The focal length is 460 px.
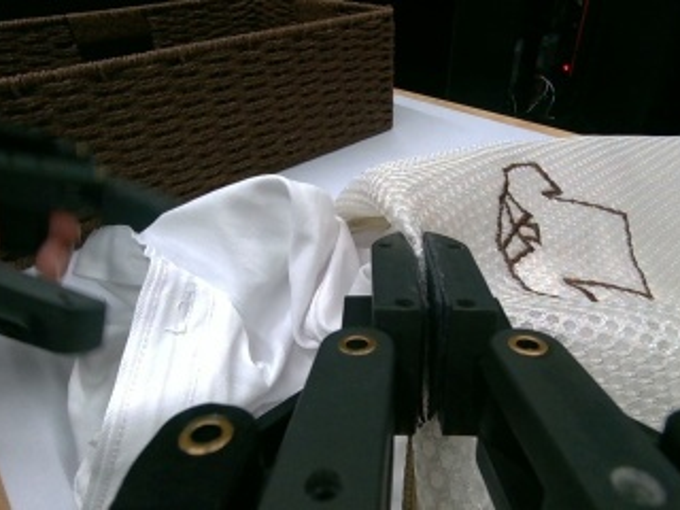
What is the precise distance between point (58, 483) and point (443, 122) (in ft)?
1.512

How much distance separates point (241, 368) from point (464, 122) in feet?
1.421

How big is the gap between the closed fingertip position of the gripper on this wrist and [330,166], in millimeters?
341

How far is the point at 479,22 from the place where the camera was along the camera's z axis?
4.375ft

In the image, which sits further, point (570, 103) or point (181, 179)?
point (570, 103)

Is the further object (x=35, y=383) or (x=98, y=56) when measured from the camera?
(x=98, y=56)

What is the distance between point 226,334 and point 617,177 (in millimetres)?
172

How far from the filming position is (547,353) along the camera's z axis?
67 millimetres

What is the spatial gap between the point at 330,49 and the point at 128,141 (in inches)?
7.39

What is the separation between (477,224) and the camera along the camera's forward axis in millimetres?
165

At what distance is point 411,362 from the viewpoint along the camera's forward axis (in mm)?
80

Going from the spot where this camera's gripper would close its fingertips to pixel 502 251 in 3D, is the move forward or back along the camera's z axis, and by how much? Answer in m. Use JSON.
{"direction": "forward", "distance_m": 0.057}

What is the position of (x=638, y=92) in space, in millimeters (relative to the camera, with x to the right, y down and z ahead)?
(928, -506, 1359)

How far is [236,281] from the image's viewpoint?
0.562 ft

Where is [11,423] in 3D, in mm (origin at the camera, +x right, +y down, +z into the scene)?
(-159, 82, 236)

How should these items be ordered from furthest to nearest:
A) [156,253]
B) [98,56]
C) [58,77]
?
[98,56], [58,77], [156,253]

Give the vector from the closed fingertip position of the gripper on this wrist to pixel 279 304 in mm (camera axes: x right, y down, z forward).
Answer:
(-39, 12, 59)

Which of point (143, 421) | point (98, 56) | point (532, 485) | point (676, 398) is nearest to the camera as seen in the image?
point (532, 485)

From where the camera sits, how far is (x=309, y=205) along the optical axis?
6.35 inches

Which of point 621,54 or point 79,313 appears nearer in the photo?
point 79,313

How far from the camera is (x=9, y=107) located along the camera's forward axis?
29.6cm

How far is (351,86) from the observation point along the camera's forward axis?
443 mm

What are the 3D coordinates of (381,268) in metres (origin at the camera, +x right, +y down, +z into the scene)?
(0.009, 0.003, 0.094)

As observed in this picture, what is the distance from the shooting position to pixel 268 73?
1.268ft

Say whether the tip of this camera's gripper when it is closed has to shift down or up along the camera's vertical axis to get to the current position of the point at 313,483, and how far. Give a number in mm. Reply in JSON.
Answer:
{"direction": "down", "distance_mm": 18}

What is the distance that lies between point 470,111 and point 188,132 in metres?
0.329

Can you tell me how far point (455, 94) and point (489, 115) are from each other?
99.2 cm
